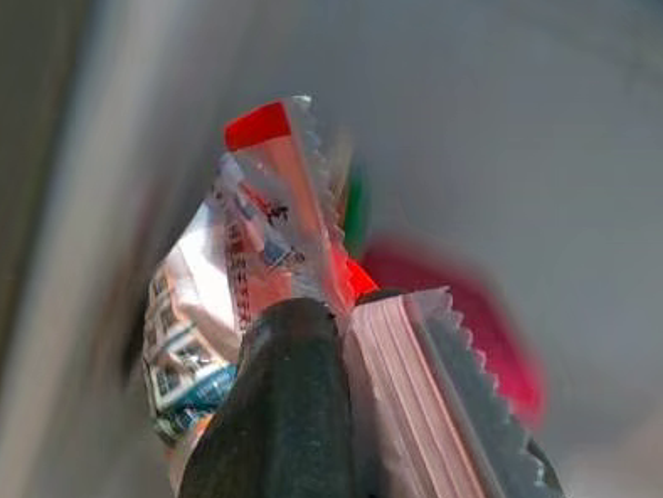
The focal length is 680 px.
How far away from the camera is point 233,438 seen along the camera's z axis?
66 mm

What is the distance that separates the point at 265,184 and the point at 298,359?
53 mm

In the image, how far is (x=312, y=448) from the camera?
0.201 feet

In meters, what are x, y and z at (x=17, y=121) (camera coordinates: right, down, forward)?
(-0.046, -0.019, 0.097)

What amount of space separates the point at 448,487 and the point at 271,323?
2.9cm

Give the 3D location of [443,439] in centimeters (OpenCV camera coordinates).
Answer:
(1.0, 1.8, 6.5)

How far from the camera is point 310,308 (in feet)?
0.28

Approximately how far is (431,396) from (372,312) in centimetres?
1.4

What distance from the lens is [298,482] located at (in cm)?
5.8

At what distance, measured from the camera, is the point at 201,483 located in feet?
0.21

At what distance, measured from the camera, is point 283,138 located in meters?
0.12

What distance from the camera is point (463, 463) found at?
0.06 metres

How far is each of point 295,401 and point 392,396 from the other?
1.0 centimetres

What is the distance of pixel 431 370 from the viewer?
0.07m

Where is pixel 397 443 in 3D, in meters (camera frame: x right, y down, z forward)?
(0.006, 0.019, 0.067)

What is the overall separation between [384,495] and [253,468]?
0.049 ft

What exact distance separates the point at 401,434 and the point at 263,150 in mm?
66

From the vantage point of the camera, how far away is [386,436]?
69 mm
